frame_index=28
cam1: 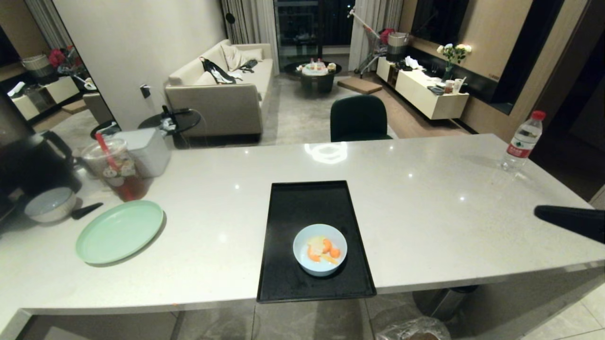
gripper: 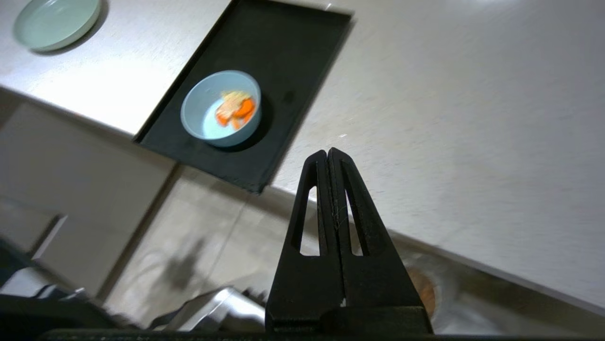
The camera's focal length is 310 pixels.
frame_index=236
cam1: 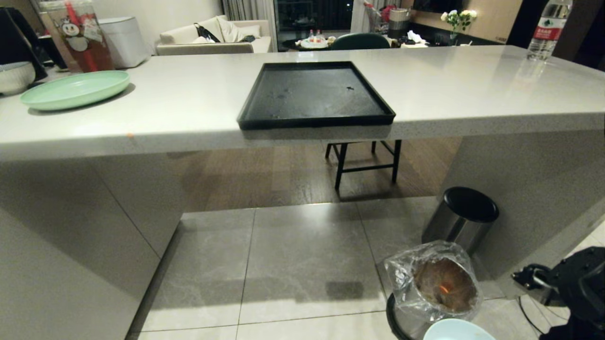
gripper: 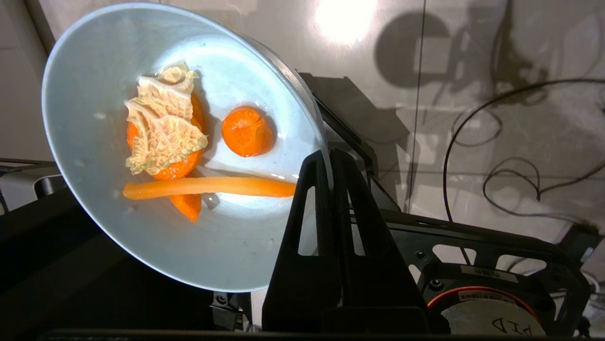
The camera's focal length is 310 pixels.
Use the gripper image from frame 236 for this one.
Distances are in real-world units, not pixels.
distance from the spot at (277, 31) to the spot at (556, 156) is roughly 69.1 cm
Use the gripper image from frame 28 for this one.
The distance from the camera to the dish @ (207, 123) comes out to 50.4 cm.
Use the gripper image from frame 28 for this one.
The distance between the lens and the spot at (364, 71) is 51.8 cm.
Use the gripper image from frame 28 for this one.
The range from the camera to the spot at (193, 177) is 146.9 cm.
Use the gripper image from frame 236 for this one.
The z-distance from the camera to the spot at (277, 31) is 71.0 cm.
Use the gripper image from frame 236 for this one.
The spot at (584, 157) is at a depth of 66.1 cm.
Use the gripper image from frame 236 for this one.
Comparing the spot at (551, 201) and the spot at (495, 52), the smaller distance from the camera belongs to the spot at (495, 52).
